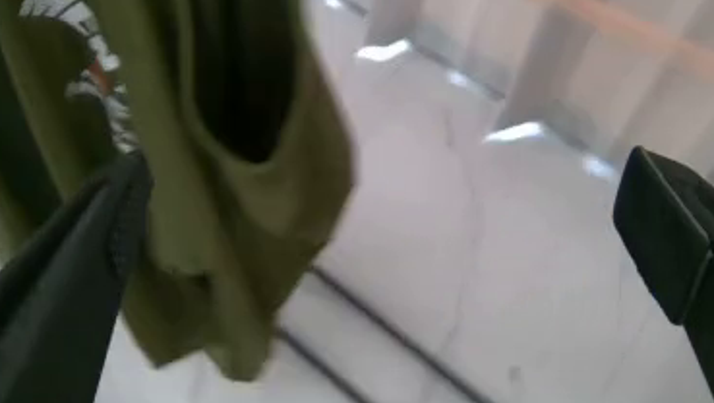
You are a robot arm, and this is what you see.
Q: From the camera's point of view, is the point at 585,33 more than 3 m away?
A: no
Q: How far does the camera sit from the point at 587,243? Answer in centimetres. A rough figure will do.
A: In this image, the depth of the point at 587,243 is roughly 139 cm.
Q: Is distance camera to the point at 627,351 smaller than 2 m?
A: yes
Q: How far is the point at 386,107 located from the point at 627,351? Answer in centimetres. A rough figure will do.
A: Between the point at 386,107 and the point at 627,351, the distance is 76 cm.
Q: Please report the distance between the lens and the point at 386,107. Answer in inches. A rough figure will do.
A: From the viewpoint of this photo, the point at 386,107 is 61 in away.
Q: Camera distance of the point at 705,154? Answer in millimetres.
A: From the viewpoint of this photo, the point at 705,154 is 1257 mm away.
